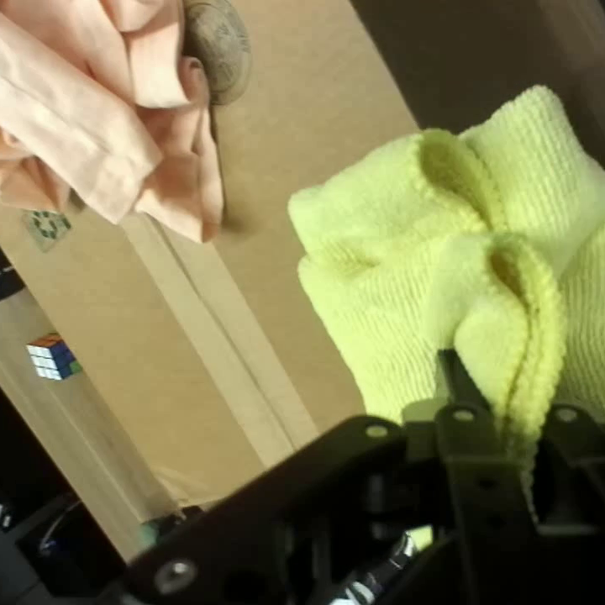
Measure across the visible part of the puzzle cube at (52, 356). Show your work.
True size: about 7.3 cm
Endpoints: (43, 337), (63, 379)
Apparent size = sqrt((63 - 43)^2 + (379 - 337)^2) = 47 px
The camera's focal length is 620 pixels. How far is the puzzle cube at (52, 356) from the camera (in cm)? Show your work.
Depth = focal length * true size / apparent size = 620 * 7.3 / 47 = 96.3 cm
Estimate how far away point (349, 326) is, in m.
0.152
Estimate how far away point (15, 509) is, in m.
2.157
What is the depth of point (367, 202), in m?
0.140
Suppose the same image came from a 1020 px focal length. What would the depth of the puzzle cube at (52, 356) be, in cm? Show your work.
Depth = focal length * true size / apparent size = 1020 * 7.3 / 47 = 158.4 cm
